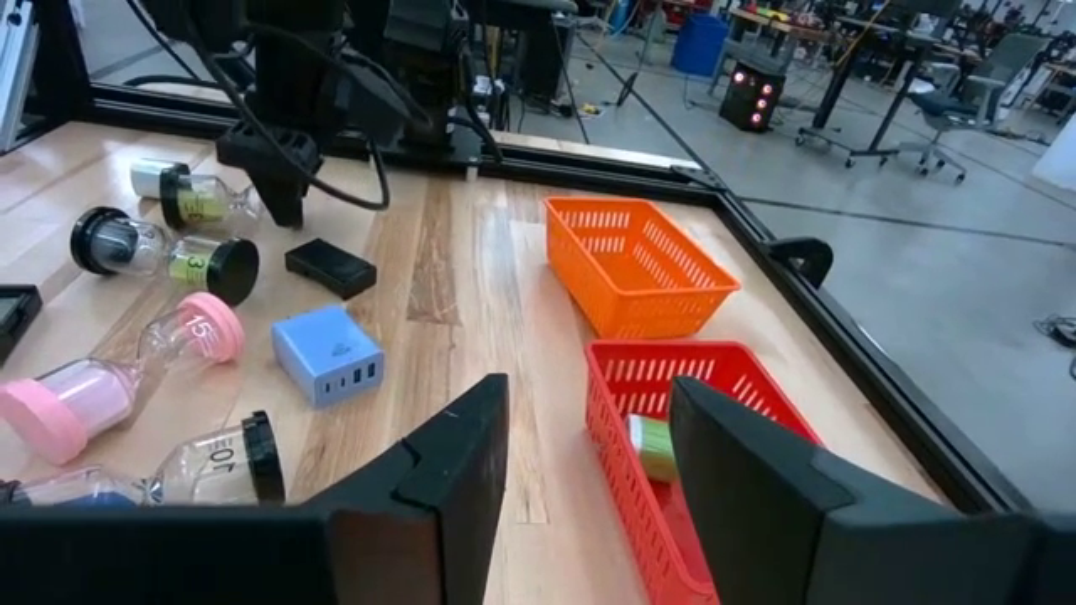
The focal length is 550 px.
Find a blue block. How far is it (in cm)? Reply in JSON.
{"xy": [330, 358], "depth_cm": 31.5}
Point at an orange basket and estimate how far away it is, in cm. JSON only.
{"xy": [641, 249], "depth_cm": 52.7}
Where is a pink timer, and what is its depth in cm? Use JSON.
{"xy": [61, 409], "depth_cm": 24.4}
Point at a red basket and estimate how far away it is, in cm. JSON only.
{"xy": [636, 367], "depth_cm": 33.7}
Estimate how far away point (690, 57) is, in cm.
532.3
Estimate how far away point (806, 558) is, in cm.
6.1
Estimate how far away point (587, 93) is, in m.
4.421
